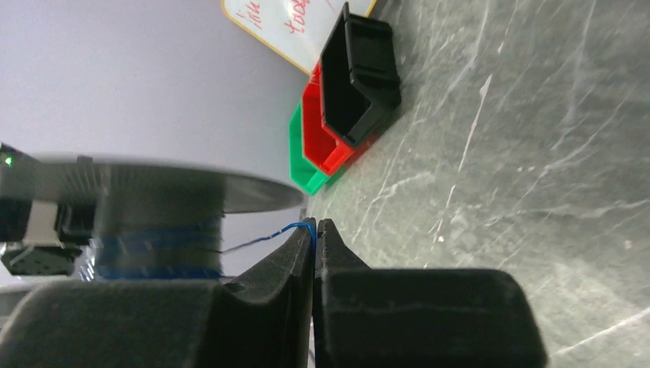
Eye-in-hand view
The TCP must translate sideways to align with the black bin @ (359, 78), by 43 mm right.
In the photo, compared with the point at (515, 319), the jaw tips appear higher.
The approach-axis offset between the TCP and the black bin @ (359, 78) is 310 mm.
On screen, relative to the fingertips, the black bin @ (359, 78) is higher.
